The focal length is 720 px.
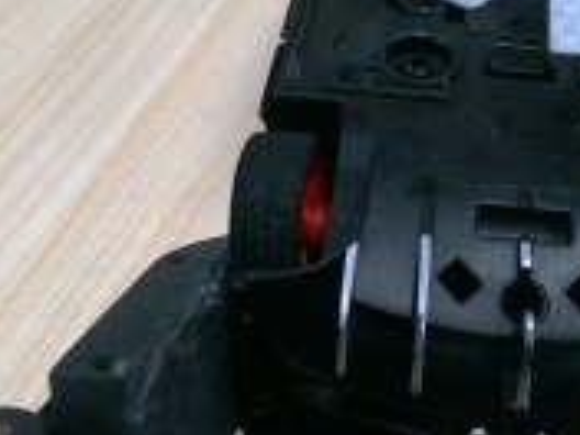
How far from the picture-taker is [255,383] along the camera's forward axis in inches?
3.42

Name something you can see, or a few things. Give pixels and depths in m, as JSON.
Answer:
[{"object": "black toy car", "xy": [502, 268], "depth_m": 0.070}]

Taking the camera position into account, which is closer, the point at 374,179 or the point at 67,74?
the point at 374,179

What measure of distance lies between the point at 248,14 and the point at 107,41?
0.034m

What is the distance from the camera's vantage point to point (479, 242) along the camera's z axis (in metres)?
0.071

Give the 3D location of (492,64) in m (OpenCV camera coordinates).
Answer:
(0.025, -0.019, 0.084)

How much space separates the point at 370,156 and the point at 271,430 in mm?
35

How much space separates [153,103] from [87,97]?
17 mm

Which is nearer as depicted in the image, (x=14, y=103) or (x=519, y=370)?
(x=519, y=370)

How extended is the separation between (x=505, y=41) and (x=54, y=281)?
9.7 cm

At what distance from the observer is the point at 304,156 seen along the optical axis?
82 millimetres

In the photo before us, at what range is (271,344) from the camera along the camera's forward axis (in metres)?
0.081

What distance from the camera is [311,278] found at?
2.94 inches

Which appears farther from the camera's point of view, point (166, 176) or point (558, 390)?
point (166, 176)

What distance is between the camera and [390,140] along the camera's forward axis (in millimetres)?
80

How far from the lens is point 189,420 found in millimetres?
75

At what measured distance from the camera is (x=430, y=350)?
69mm

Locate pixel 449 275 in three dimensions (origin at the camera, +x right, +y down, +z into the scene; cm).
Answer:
(1.6, 0.6, 7.2)
